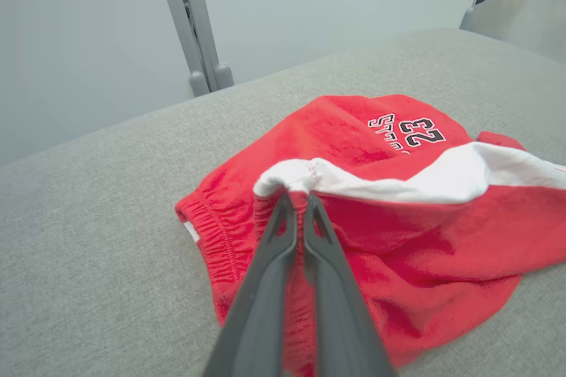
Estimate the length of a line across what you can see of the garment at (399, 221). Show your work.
Physical size ≈ 21.9 cm
Edge pixels: (333, 96), (460, 334)
Apparent size = √((460 − 333)² + (334 − 96)²) = 270 px
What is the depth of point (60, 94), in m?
0.56
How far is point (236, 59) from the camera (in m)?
0.73
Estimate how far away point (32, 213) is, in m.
0.23
